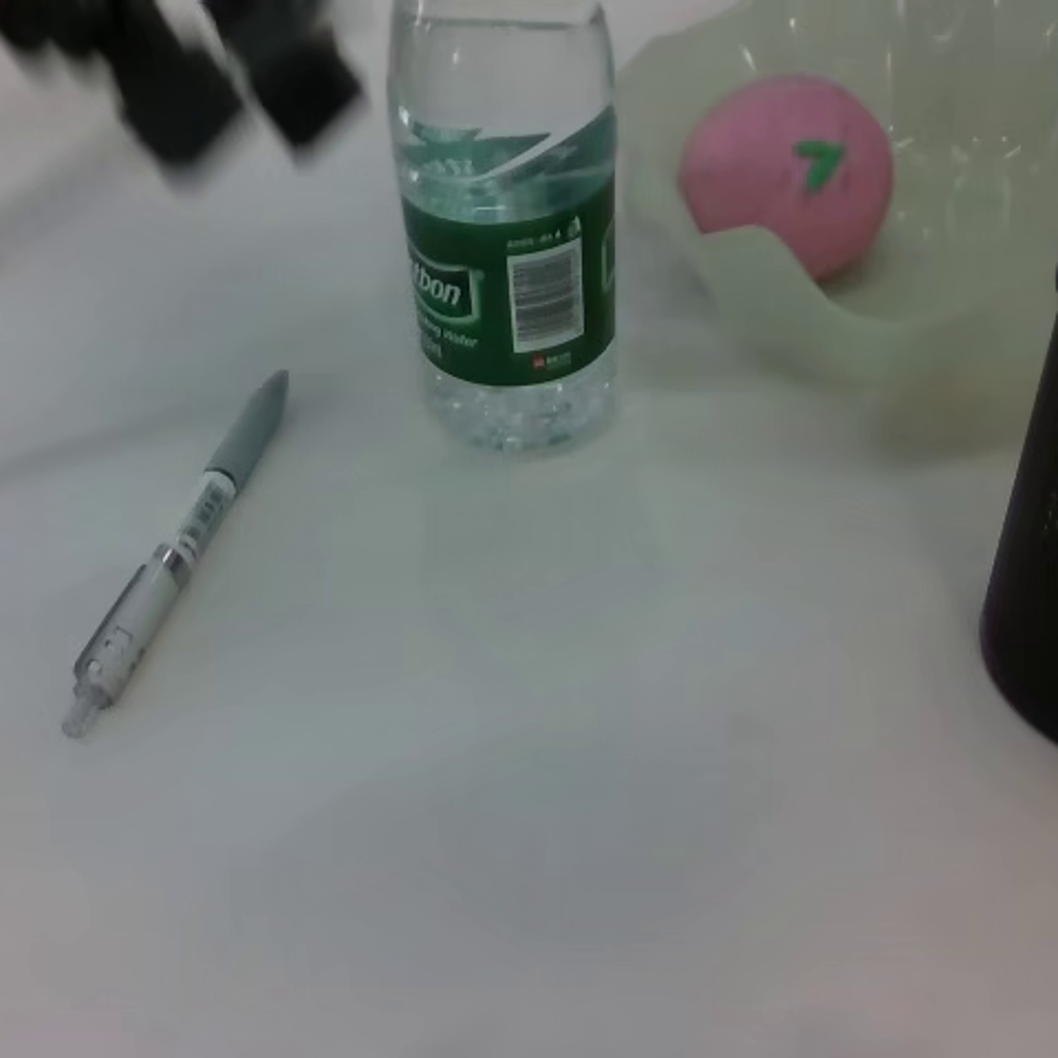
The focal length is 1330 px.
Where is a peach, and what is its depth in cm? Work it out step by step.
Location: (785, 173)
Opposite edges: (697, 127), (887, 208)
Span in the image = sqrt((887 - 697)^2 + (208 - 127)^2) = 207 px
Actual span ≈ 6.5 cm
Depth = focal length * actual span / span in the image = 1330 * 6.5 / 207 = 41.8 cm
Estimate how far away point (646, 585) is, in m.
0.363
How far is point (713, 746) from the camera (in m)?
0.322
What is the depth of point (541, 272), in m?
0.359
